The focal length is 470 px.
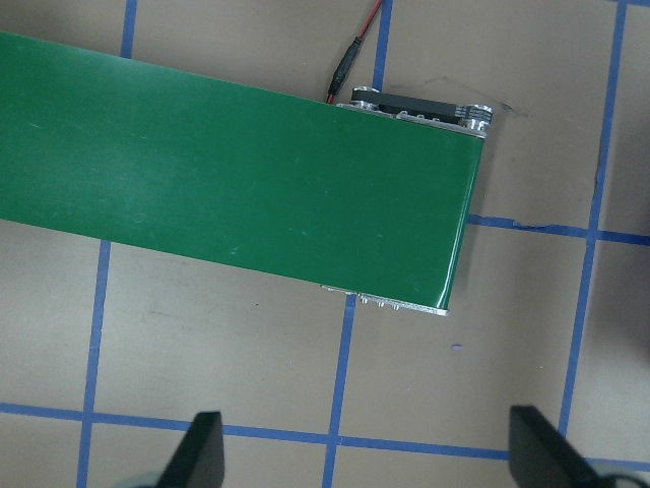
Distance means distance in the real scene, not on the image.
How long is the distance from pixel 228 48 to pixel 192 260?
0.21 meters

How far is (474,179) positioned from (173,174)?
0.26 metres

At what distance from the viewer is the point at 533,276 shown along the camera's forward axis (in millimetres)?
481

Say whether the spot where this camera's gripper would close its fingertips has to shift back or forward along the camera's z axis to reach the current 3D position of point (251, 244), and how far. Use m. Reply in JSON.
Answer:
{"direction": "forward", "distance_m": 0.234}

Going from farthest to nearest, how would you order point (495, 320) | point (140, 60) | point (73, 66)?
point (495, 320) → point (140, 60) → point (73, 66)

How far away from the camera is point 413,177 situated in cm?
39.8

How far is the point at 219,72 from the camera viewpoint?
452 millimetres

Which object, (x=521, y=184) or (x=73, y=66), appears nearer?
(x=73, y=66)

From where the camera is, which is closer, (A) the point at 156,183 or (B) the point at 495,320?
(A) the point at 156,183

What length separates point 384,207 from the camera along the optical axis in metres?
0.40

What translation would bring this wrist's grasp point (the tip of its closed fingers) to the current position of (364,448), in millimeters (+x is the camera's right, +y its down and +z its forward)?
(23, 153, 321)

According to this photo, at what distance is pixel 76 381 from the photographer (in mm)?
460

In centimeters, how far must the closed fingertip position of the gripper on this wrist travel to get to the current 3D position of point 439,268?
25.8

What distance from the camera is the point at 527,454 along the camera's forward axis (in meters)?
0.13

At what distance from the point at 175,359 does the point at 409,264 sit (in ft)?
0.82

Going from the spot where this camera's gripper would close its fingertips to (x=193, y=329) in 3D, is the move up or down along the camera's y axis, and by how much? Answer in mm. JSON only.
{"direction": "down", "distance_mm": 28}

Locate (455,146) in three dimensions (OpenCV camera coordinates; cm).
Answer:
(10.5, -8.0, 39.8)

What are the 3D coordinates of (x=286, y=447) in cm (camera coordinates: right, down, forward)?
(-4.5, 21.0, 47.6)

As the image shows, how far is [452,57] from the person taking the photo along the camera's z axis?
0.46 metres

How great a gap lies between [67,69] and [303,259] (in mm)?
247

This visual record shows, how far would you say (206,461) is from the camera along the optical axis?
0.417ft

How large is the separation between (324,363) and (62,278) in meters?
0.27

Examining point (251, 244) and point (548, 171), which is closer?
point (251, 244)

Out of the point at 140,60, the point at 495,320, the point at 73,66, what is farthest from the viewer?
the point at 495,320

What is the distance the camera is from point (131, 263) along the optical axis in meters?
0.46

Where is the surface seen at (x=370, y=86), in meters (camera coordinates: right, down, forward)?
(0.038, -0.151, 0.461)

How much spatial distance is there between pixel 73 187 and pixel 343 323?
0.27 m
